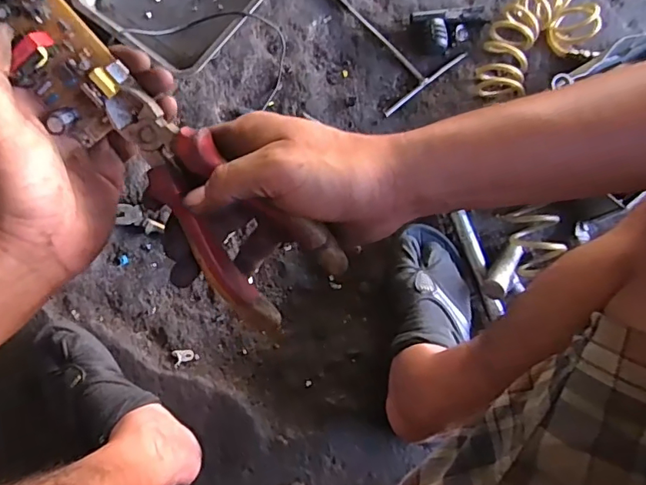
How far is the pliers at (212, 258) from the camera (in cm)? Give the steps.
Opposite edges: (106, 101), (345, 269)
True size across the line of sight ≈ 18.2 cm
Size in pixels = √((345 - 106)² + (269 - 101)²) = 292 px
Focal length ≈ 500 px
Distance from the camera = focal length × true size / size in pixels = 500 × 18.2 / 292 = 31.2 cm
